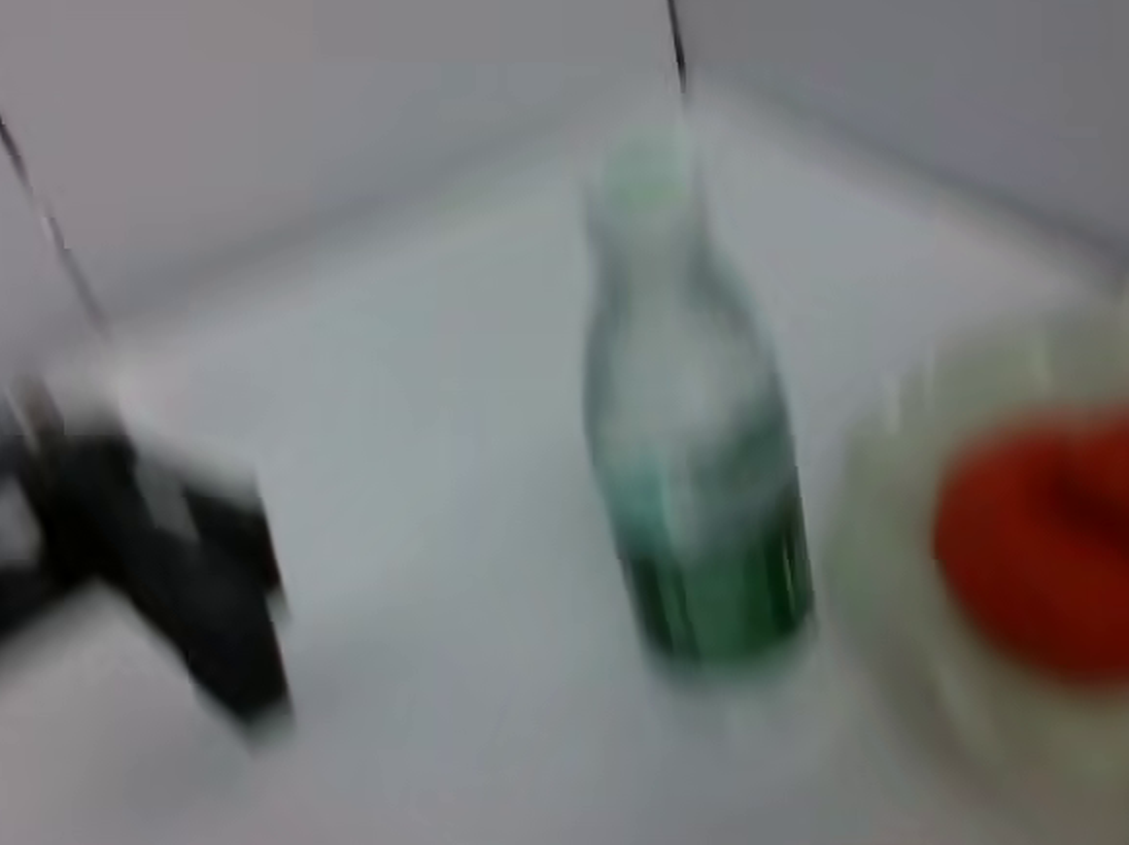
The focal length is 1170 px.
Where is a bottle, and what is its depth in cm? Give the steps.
Location: (700, 463)
Opposite edges: (583, 416), (779, 377)
Span in pixels = √((779 - 583)² + (416 - 377)²) = 200 px
True span ≈ 5.6 cm
Depth = focal length × true span / span in pixels = 1170 × 5.6 / 200 = 32.8 cm
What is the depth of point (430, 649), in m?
0.449
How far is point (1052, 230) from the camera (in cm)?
56.2
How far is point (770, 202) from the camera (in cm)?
64.9
